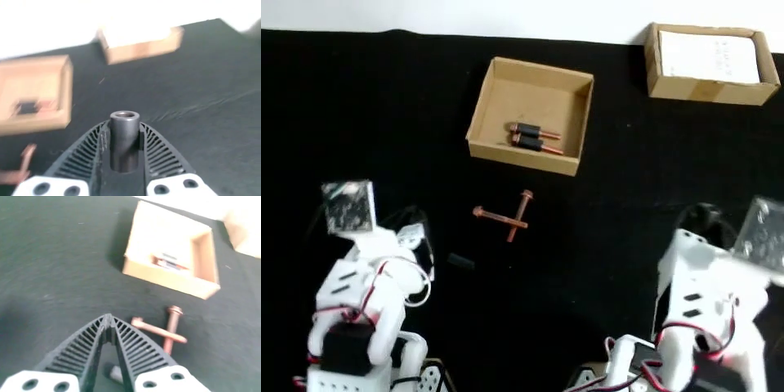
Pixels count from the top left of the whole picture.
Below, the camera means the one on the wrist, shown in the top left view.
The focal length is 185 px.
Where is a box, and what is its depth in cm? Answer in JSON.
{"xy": [36, 77], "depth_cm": 42.4}
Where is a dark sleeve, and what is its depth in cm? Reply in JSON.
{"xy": [123, 141], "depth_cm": 12.0}
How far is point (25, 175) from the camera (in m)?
0.301
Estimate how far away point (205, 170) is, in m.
0.301
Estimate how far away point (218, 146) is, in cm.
32.5
